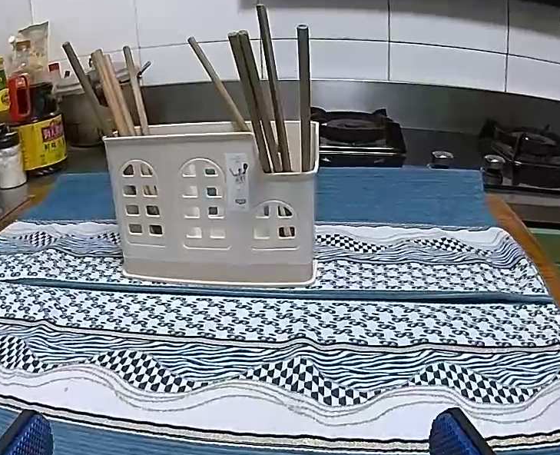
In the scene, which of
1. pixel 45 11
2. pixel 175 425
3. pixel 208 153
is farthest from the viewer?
pixel 45 11

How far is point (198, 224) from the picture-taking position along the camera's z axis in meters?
0.423

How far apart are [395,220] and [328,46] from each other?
0.733m

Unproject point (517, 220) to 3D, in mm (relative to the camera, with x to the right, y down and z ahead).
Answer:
(334, -17, 607)

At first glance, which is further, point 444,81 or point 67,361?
point 444,81

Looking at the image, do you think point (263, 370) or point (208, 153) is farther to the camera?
point (208, 153)

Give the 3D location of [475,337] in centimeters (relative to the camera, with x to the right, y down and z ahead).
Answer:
(16.5, 8.8, 36.6)

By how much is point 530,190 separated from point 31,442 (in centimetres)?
87.4

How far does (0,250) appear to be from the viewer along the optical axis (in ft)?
1.746

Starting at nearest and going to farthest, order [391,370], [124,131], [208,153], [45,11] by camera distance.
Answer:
1. [391,370]
2. [208,153]
3. [124,131]
4. [45,11]

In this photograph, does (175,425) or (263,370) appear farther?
(263,370)

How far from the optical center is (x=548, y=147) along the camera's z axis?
0.918 meters

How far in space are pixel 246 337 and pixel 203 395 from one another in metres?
0.073

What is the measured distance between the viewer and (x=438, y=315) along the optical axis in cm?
39.5

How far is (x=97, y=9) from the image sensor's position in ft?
3.740

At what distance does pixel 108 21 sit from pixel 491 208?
1068 mm

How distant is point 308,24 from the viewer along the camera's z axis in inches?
44.72

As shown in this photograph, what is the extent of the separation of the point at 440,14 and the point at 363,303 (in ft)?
3.205

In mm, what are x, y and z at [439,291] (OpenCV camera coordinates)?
(149, 57, 421)

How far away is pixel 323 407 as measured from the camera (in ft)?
0.999

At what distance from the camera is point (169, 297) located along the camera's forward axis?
43.4 centimetres

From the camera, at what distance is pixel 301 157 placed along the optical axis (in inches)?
17.14

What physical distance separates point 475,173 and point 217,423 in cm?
55.3
